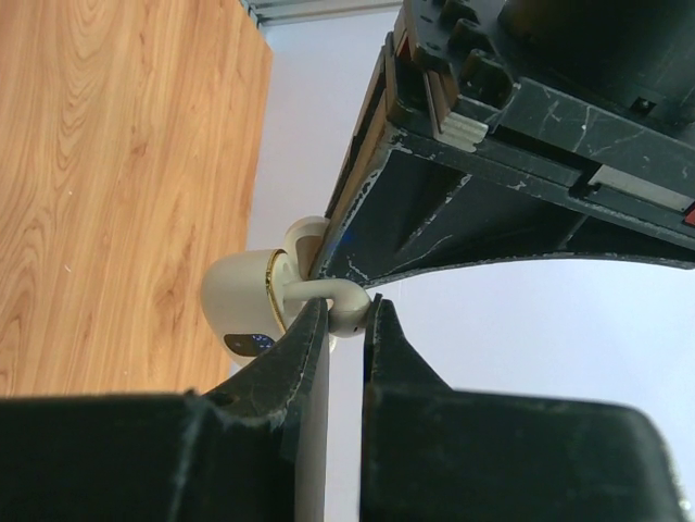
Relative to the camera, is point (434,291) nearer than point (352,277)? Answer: No.
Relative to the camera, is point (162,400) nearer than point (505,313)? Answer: Yes.
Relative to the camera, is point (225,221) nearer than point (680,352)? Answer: No.
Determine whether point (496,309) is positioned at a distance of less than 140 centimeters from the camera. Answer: Yes.
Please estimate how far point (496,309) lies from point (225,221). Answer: Approximately 37.8 centimeters.
